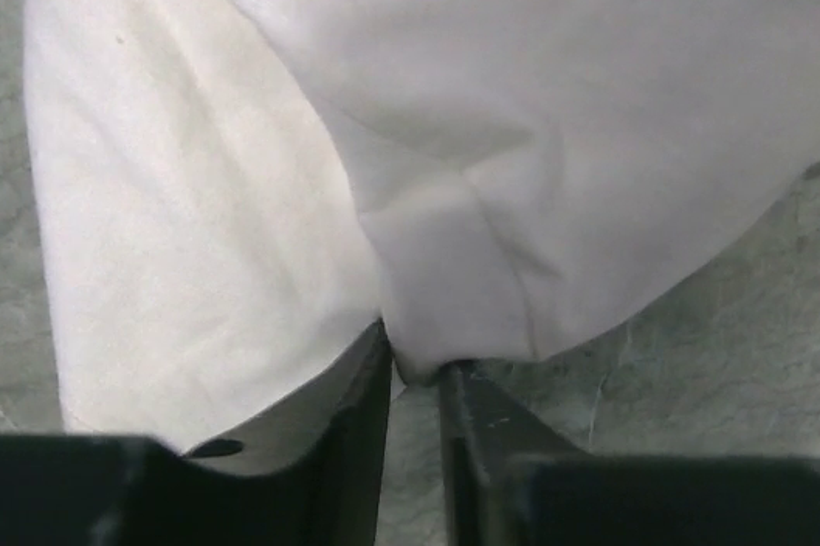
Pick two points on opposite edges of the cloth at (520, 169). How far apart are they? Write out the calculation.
Real span ~ 17.4 cm
Opposite edges: (34, 169), (802, 169)
Apparent span = 802 - 34 = 768 px
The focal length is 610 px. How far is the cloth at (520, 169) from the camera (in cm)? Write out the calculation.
Distance from the camera = focal length * real span / apparent span = 610 * 17.4 / 768 = 13.8 cm
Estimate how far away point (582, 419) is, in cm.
16.7
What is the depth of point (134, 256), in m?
0.14
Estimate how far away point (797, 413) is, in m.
0.17
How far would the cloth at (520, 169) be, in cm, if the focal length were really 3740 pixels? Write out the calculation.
Distance from the camera = focal length * real span / apparent span = 3740 * 17.4 / 768 = 84.7 cm
